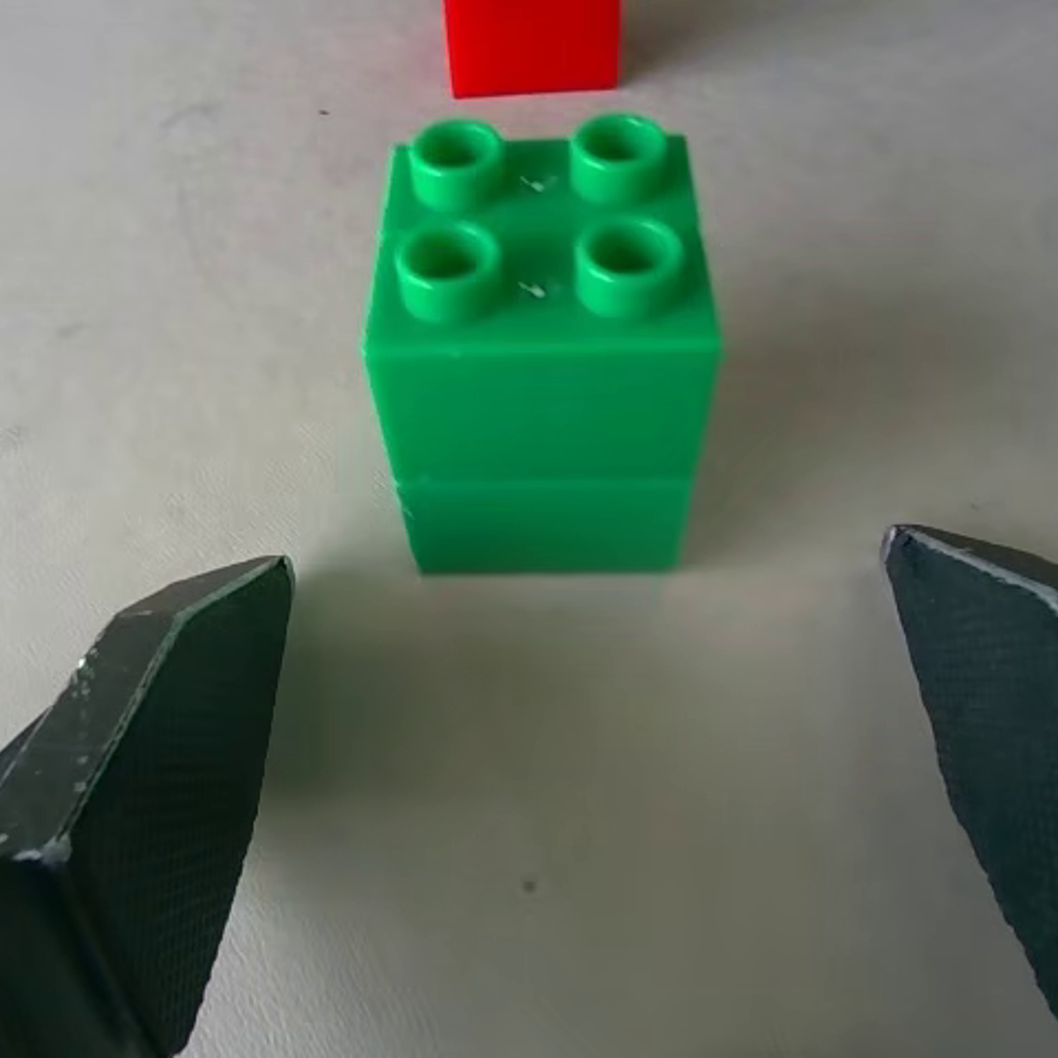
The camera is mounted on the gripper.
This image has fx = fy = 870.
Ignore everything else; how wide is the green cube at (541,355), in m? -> 0.031 m.
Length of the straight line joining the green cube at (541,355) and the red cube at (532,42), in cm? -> 9.9 cm.
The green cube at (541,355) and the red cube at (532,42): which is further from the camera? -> The red cube.
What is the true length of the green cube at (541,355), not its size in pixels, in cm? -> 4.7 cm.
